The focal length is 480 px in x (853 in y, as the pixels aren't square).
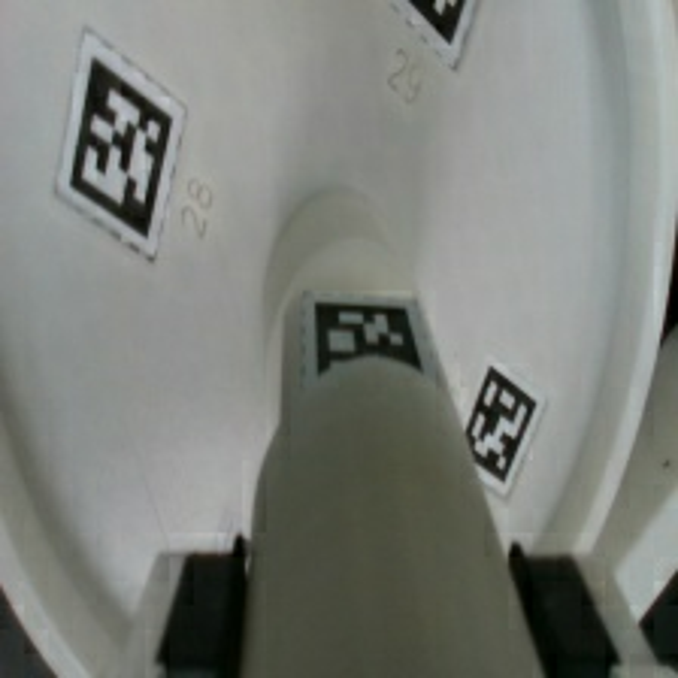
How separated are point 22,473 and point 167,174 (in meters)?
0.06

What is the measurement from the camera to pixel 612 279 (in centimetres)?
15.8

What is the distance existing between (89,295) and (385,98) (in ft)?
0.28

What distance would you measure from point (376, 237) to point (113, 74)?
0.07 metres

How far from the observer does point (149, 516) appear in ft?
0.49

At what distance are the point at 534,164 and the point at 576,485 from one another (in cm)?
7.0

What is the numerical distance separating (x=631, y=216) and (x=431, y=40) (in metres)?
0.07

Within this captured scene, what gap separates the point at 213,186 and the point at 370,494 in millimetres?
83

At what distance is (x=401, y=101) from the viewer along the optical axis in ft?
0.45

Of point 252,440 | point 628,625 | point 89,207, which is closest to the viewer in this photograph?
point 628,625

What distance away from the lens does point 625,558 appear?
6.63 inches

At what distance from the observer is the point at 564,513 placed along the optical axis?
175mm

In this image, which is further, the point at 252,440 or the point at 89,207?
the point at 252,440

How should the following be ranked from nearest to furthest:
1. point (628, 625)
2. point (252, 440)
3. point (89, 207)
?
1. point (628, 625)
2. point (89, 207)
3. point (252, 440)

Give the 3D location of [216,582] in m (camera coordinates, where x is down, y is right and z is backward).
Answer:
(0.023, -0.021, -0.079)

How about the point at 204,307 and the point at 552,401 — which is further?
the point at 552,401

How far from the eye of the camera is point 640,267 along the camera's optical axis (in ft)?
0.50

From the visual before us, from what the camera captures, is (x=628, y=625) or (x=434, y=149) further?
(x=434, y=149)

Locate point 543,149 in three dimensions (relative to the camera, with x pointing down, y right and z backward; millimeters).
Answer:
(-32, 62, -148)

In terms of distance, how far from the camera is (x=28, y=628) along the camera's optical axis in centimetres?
13.5

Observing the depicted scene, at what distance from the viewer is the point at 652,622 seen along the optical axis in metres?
0.21

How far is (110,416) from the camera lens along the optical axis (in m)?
0.14

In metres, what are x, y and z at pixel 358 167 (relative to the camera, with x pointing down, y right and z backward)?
(-0.027, 0.004, -0.138)
